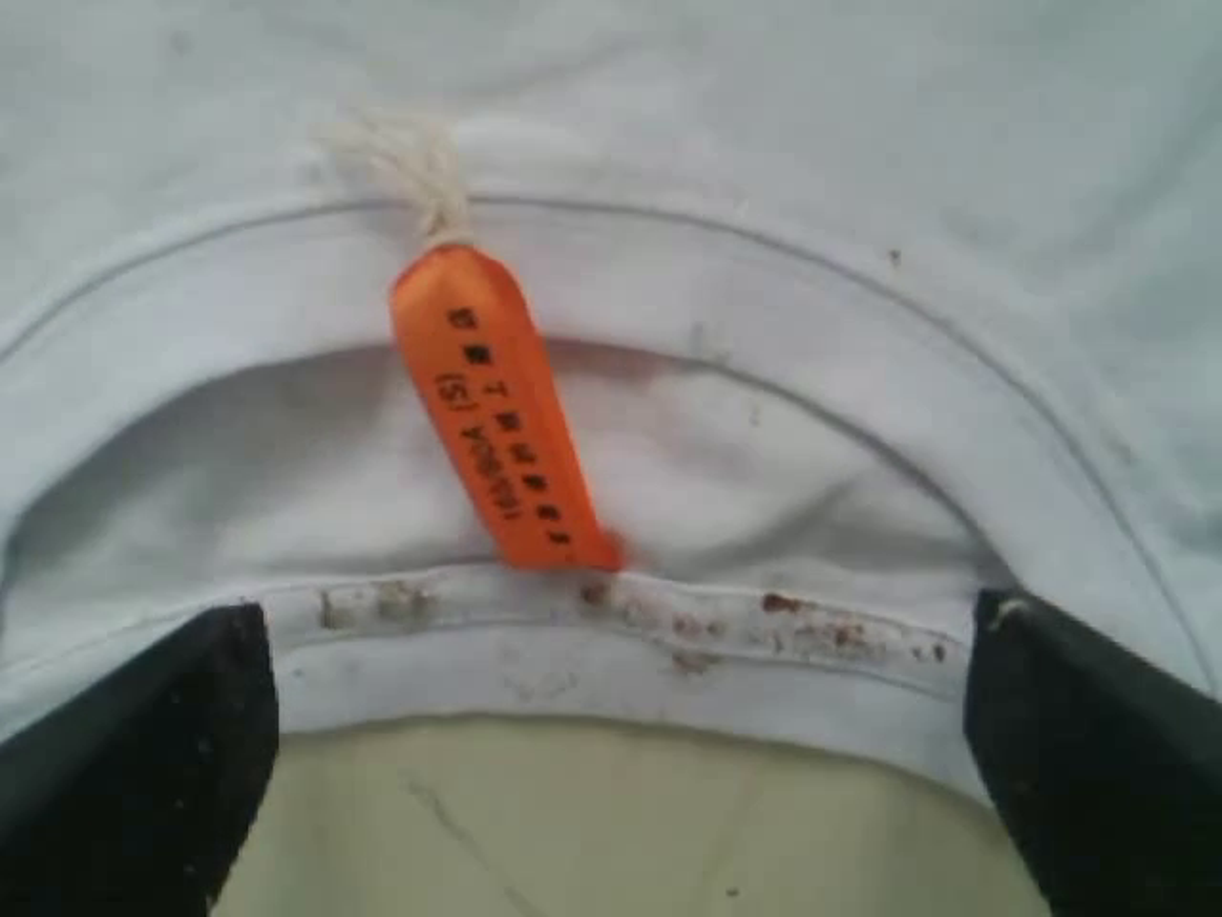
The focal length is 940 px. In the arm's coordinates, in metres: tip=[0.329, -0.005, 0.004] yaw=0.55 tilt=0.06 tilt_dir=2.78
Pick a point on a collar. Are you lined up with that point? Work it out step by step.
Collar: pixel (631, 660)
Going straight down, the gripper lands at: (623, 581)
Gap right in the picture ≈ 0.002 m
Gap up in the picture ≈ -0.014 m
Picture right, in the arm's axes = (cos(yaw), sin(yaw)) = (cos(0.55), sin(0.55)) = (0.853, 0.523)
Picture up, in the arm's axes = (-sin(yaw), cos(yaw)) = (-0.523, 0.853)
Move = gap right × picture right + gap up × picture up = 0.002 × (0.853, 0.523) + (-0.014) × (-0.523, 0.853) = (0.009, -0.011) m
New position = tip + move = (0.329, -0.005) + (0.009, -0.011) = (0.338, -0.016) m
Length of the move = √(0.009² + (-0.011)²) = 0.014 m
Lined up (within 0.02 m)? 0.014 < 0.02, so yes
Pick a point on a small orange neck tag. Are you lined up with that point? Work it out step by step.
Small orange neck tag: pixel (487, 409)
Going straight down, the gripper lands at: (623, 581)
Gap right in the picture ≈ -0.017 m
Gap up in the picture ≈ 0.032 m
Picture right, in the arm's axes = (cos(yaw), sin(yaw)) = (cos(0.55), sin(0.55)) = (0.853, 0.523)
Picture up, in the arm's axes = (-sin(yaw), cos(yaw)) = (-0.523, 0.853)
Move = gap right × picture right + gap up × picture up = -0.017 × (0.853, 0.523) + 0.032 × (-0.523, 0.853) = (-0.031, 0.018) m
New position = tip + move = (0.329, -0.005) + (-0.031, 0.018) = (0.298, 0.013) m
Length of the move = √((-0.031)² + 0.018²) = 0.036 m
Lined up (within 0.02 m)? 0.036 ≥ 0.02, so no
